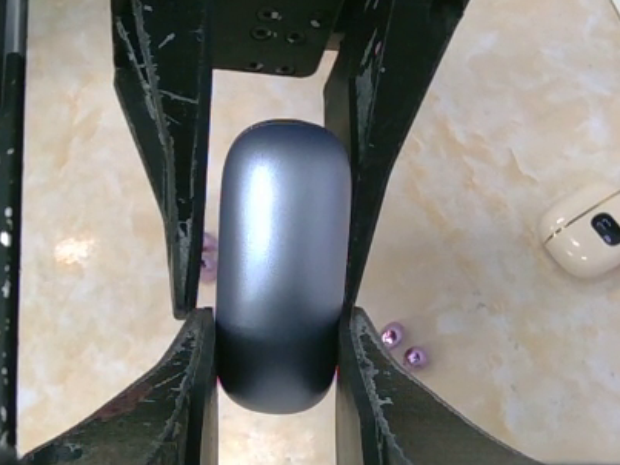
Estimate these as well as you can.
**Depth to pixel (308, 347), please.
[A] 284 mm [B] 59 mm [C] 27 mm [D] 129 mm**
[D]

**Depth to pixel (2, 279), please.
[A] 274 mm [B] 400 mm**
[B]

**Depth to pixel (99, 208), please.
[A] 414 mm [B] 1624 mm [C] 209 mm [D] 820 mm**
[A]

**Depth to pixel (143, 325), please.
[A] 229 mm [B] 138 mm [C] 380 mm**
[C]

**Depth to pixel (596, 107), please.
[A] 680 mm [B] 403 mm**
[B]

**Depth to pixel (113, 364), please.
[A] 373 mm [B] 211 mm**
[A]

